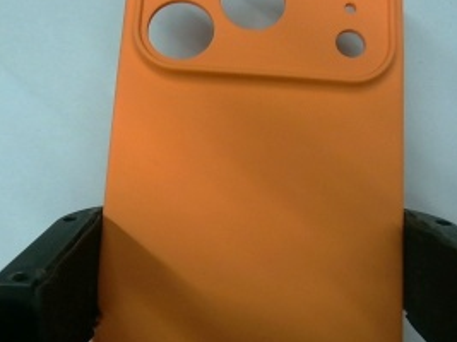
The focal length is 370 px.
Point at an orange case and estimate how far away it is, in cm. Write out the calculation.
Location: (250, 272)
Endpoints: (106, 200), (401, 200)
Span in the image = 401 - 106 = 295 px
Physical span ≈ 6.5 cm
Distance = focal length * physical span / span in the image = 370 * 6.5 / 295 = 8.2 cm
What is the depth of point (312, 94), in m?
0.082
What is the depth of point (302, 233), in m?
0.080
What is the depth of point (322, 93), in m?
0.082
